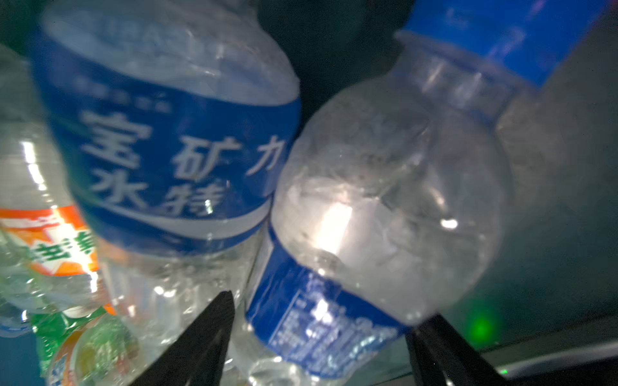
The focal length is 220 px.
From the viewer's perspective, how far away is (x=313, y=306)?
6.1 centimetres

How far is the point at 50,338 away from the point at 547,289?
0.37 meters

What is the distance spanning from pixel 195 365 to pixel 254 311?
0.067 feet

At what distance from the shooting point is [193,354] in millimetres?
63

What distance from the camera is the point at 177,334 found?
0.09 meters

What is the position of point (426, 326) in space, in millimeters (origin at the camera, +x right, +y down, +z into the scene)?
(41, 49, 75)

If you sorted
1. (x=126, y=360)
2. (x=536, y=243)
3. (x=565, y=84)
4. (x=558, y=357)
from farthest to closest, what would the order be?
(x=126, y=360), (x=558, y=357), (x=536, y=243), (x=565, y=84)

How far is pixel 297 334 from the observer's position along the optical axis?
65 millimetres

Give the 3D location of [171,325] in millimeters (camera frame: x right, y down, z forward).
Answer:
(-54, 55, 85)

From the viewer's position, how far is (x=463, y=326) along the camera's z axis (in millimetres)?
124

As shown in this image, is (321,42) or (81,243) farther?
(81,243)

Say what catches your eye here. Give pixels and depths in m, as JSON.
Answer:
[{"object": "blue label", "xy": [322, 320], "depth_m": 0.062}]

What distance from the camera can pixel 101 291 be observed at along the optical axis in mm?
126

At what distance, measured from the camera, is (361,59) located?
74mm

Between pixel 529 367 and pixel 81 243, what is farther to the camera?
pixel 529 367

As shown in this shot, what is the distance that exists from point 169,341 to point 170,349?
42 mm

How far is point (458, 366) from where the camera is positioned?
6.1 cm

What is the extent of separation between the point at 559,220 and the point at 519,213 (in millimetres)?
13
